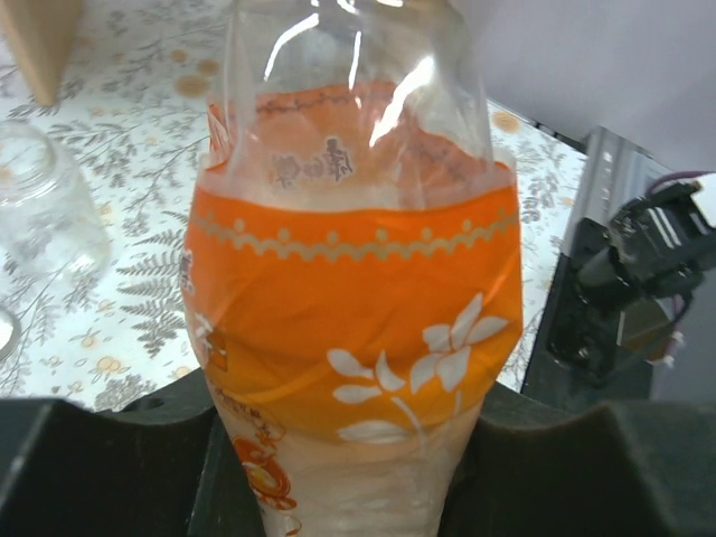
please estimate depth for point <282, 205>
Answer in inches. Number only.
2.4

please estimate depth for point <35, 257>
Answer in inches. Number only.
13.1

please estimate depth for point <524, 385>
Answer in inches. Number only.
3.9

